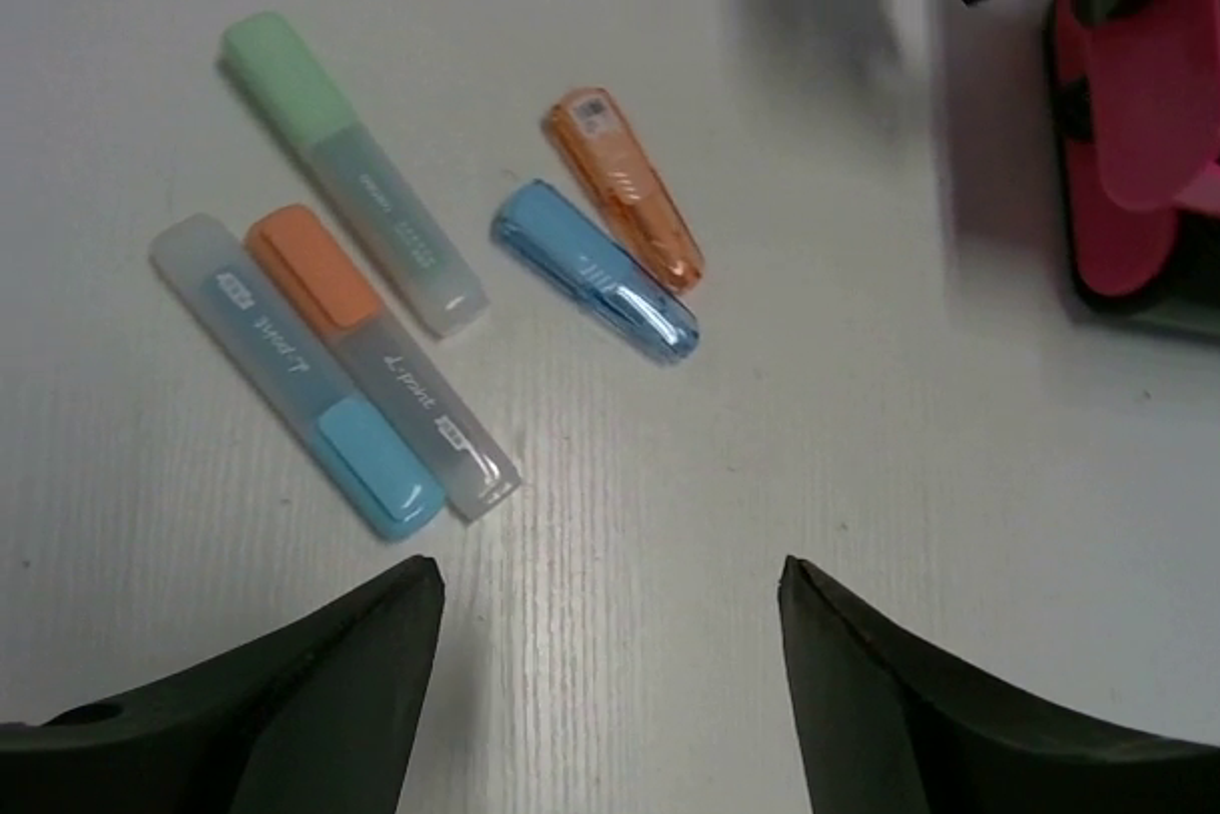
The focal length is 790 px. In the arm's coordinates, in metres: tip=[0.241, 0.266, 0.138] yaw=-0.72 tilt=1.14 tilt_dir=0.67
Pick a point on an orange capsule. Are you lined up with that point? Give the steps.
Orange capsule: at (589, 129)
Going straight down, the gripper lands at: (485, 614)
Offset right in the picture ≈ 0.026 m
Offset up in the picture ≈ 0.180 m
Picture right, in the arm's axes = (cos(yaw), sin(yaw)) = (cos(-0.72), sin(-0.72)) = (0.752, -0.659)
Picture up, in the arm's axes = (-sin(yaw), cos(yaw)) = (0.659, 0.752)
Move = offset right · picture right + offset up · picture up = 0.026 · (0.752, -0.659) + 0.180 · (0.659, 0.752) = (0.138, 0.118) m
New position = tip + move = (0.241, 0.266) + (0.138, 0.118) = (0.379, 0.384) m
Distance to move = √(0.138² + 0.118²) = 0.182 m
Lined up (within 0.02 m)? 0.182 ≥ 0.02, so no
